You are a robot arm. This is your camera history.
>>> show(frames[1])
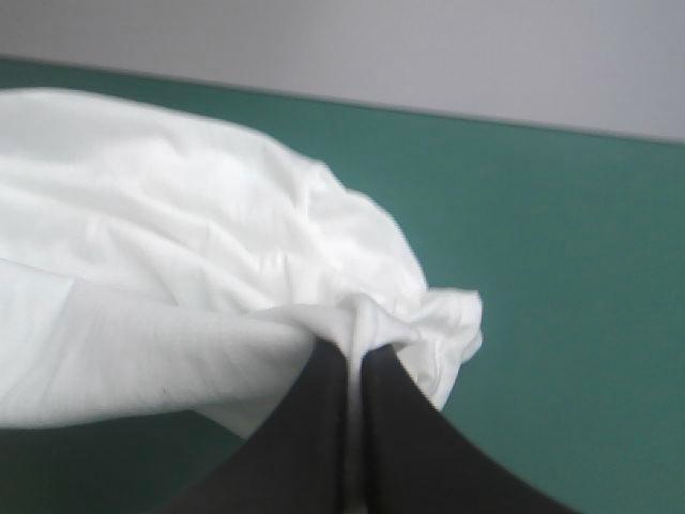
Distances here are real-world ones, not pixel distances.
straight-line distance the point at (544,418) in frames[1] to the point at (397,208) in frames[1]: 15.1 centimeters.
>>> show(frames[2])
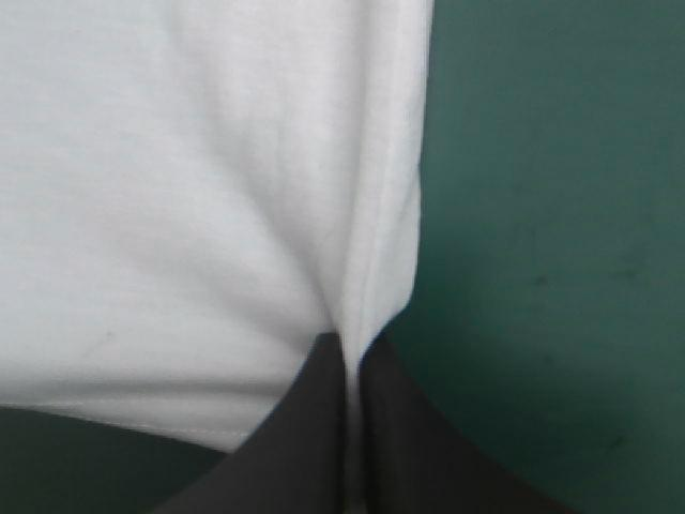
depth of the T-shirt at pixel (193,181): 13.5 centimeters.
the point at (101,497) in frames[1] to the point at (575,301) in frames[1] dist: 28.6 centimeters.
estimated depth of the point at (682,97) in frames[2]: 12.7 centimeters.
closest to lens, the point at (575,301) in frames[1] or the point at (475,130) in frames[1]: The point at (575,301) in frames[1].
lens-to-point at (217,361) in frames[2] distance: 13.2 centimeters.
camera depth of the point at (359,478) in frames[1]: 10.5 centimeters.
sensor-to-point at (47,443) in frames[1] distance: 28.2 centimeters.
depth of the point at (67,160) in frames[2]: 13.9 centimeters.
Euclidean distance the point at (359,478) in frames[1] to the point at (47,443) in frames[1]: 24.5 centimeters.
